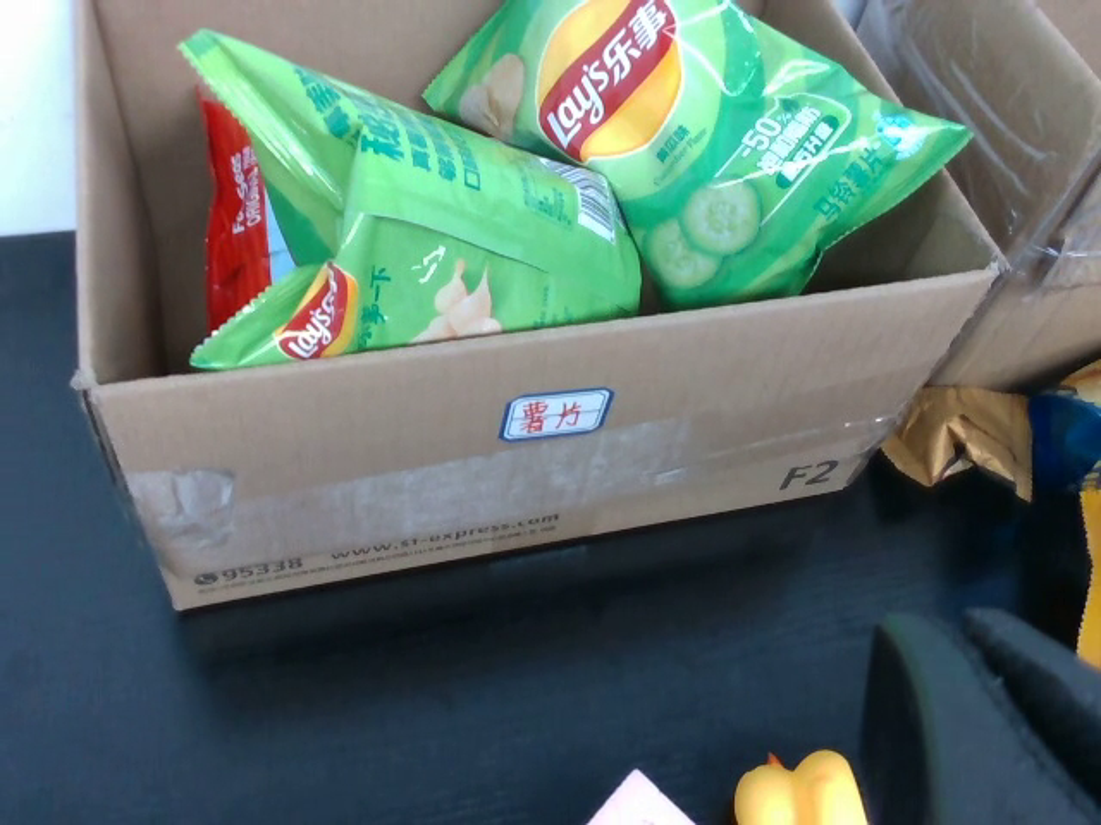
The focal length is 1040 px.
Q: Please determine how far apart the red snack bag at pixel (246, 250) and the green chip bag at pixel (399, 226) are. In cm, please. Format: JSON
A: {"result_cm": 12.4}
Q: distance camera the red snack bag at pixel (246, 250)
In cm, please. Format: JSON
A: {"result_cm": 42.6}
